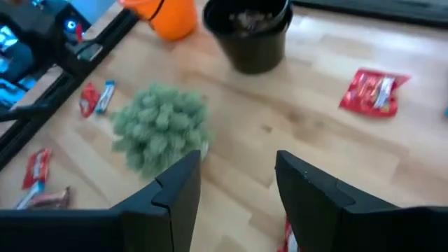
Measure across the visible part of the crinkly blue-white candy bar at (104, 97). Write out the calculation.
Real span ≈ 8.9 cm
Opposite edges: (98, 113), (112, 80)
Span in pixels = √((112 − 98)² + (113 − 80)²) = 36 px
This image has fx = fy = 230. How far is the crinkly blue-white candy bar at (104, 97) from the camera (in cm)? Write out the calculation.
Distance = focal length × real span / span in pixels = 230 × 8.9 / 36 = 56.9 cm
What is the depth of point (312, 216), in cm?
7.3
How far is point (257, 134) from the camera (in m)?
0.380
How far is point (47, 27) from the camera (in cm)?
49.8
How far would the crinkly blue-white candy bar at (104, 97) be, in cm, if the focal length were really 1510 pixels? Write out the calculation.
Distance = focal length × real span / span in pixels = 1510 × 8.9 / 36 = 373.3 cm
